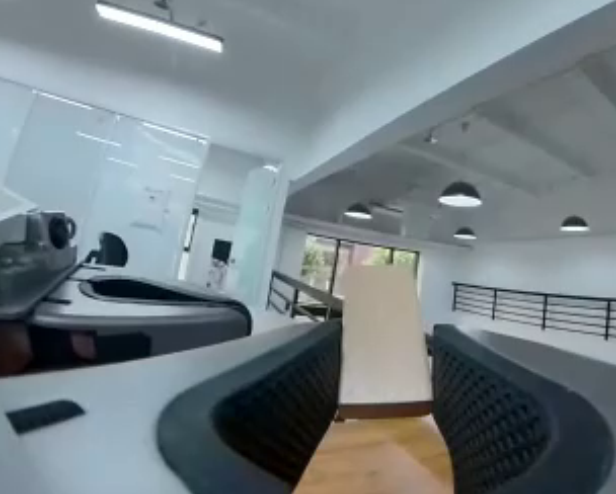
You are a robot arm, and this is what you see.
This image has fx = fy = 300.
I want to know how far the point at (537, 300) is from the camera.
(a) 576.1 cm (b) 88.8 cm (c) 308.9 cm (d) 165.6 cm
a
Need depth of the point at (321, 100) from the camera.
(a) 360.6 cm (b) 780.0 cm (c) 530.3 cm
a
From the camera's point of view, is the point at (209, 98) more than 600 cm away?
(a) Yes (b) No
b
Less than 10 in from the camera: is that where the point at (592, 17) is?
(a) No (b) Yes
a
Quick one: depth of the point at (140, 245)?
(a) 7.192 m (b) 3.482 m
b
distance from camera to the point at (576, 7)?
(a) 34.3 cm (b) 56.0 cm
b
